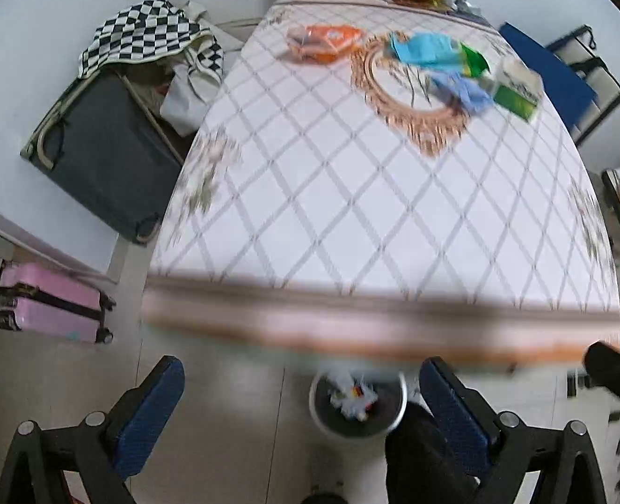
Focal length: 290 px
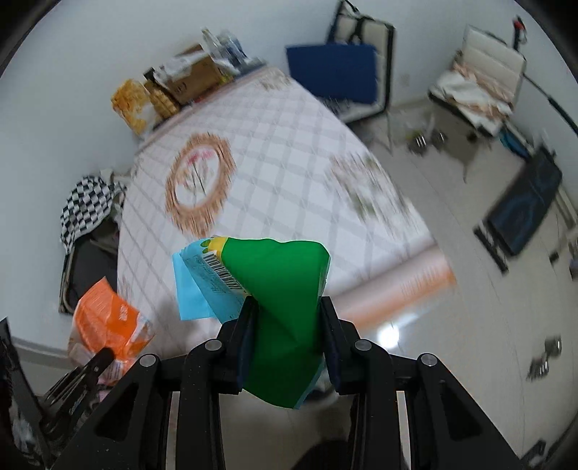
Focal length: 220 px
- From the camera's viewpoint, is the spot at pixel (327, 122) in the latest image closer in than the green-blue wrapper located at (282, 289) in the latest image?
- No.
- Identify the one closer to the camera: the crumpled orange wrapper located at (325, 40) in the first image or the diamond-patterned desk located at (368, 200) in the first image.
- The diamond-patterned desk.
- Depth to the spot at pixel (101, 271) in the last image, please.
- Approx. 33.6 inches.
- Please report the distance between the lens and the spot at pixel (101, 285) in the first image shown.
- Approx. 38.4 inches.
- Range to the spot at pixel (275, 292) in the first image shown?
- Approx. 10.5 inches.
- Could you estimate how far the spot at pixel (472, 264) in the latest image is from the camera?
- Approx. 31.5 inches.
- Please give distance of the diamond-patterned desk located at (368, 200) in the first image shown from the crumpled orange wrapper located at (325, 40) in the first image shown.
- Approx. 13.0 inches.
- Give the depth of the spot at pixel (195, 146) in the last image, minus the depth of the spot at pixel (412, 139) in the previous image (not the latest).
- 8.0 inches.
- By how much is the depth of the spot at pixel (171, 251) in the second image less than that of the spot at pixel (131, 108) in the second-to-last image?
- 13.8 inches.
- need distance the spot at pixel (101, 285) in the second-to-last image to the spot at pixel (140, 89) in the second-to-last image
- Approx. 31.0 inches.
